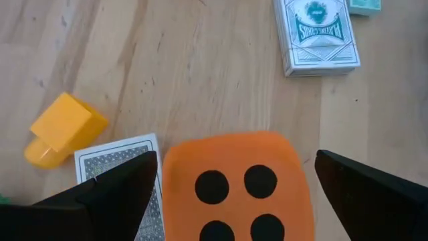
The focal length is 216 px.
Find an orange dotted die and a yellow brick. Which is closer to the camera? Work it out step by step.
Orange dotted die: pixel (238, 184), depth ≈ 10.9 cm
Yellow brick: pixel (61, 127), depth ≈ 16.0 cm
Depths: 10.9 < 16.0
Closer to the camera: orange dotted die
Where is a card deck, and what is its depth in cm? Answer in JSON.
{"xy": [104, 161], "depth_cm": 16.8}
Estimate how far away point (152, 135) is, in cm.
17.5
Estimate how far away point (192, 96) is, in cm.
20.3
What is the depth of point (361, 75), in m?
0.214
